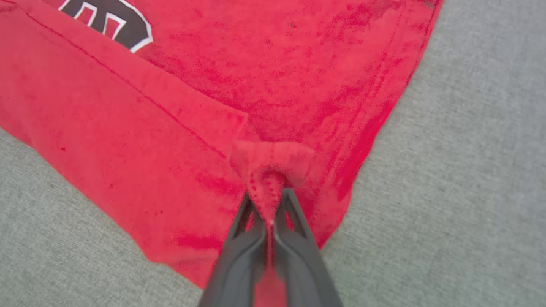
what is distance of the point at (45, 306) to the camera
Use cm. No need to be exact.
14 centimetres
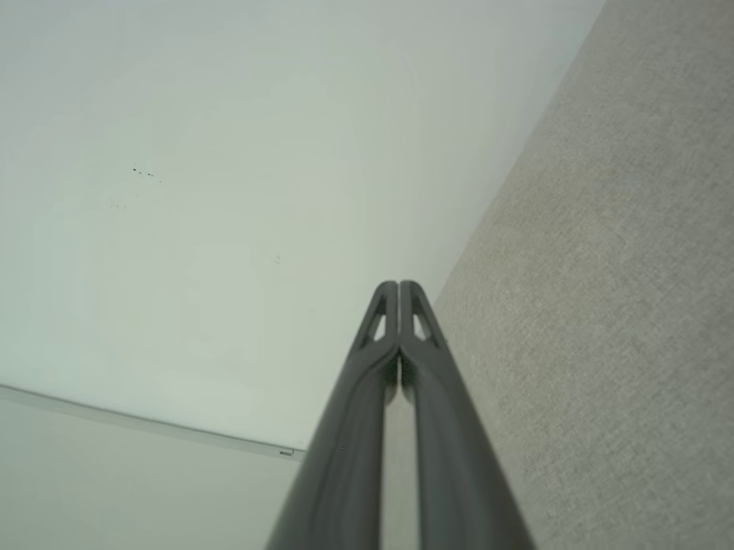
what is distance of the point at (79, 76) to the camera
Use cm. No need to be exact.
54 centimetres
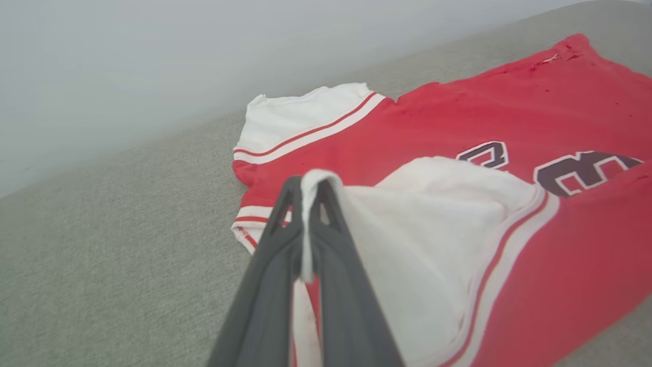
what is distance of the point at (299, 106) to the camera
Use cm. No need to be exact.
35 centimetres
